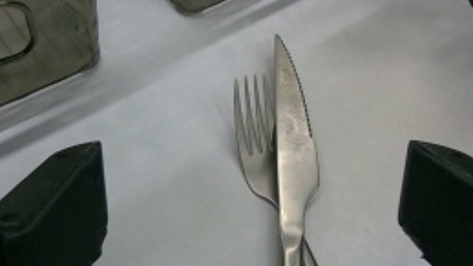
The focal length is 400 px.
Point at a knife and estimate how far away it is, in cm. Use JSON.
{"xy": [296, 153], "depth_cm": 20.1}
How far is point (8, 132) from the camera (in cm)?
18.7
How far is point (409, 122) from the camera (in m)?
0.239
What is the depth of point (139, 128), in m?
0.202
